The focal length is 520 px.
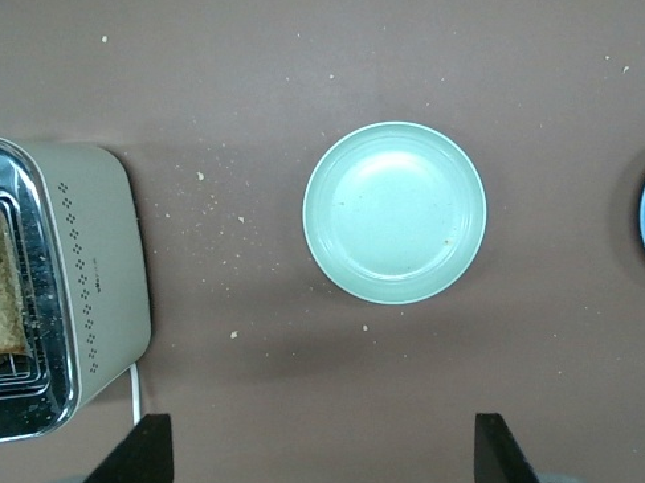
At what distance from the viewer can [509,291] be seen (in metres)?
0.58

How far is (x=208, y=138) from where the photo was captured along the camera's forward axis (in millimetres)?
572

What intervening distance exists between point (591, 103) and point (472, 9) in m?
0.17

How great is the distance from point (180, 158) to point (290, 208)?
0.13 meters

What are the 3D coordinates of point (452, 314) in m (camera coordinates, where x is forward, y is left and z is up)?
(0.587, -0.151, -0.084)

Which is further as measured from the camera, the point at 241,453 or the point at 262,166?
the point at 241,453

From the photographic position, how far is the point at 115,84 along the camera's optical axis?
569 mm

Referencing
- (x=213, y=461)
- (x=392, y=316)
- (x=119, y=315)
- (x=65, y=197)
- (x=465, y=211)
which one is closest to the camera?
(x=65, y=197)

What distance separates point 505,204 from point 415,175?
0.11m

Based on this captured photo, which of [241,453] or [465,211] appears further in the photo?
[241,453]

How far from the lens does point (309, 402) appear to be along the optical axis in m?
0.61

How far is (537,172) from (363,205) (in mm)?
198

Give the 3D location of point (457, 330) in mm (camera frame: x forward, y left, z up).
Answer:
(590, -158, -103)

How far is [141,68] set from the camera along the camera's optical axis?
0.56 m

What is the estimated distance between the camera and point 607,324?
578 mm

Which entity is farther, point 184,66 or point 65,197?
point 184,66

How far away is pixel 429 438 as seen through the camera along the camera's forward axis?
0.61 meters

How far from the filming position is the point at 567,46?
1.756 ft

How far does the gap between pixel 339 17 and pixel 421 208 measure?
224 millimetres

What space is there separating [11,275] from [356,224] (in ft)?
1.07

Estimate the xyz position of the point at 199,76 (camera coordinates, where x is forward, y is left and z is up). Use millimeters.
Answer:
(562, 133, 180)

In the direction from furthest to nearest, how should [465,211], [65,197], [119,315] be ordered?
1. [465,211]
2. [119,315]
3. [65,197]

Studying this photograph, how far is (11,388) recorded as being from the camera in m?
0.43
